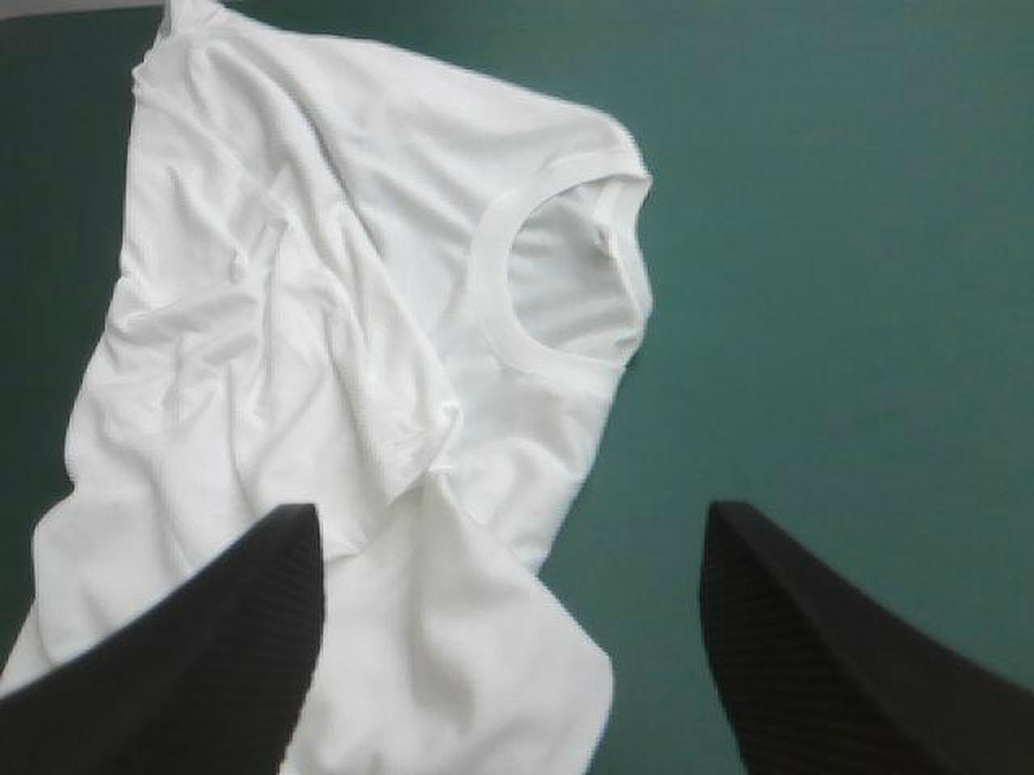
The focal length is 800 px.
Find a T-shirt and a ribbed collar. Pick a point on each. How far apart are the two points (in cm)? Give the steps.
T-shirt: at (307, 323), depth ≈ 45.8 cm
Ribbed collar: at (490, 275), depth ≈ 47.4 cm
Difference across the image ≈ 10.8 cm
Depth difference = 47.4 − 45.8 = 1.6 cm
Total distance = √(difference across the image² + depth difference²) = √(10.8² + 1.6²) = 10.9 cm
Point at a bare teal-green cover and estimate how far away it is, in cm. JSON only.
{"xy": [840, 244], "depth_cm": 48.2}
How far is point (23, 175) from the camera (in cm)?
51.9
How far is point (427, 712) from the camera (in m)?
0.359
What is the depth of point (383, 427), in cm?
41.7
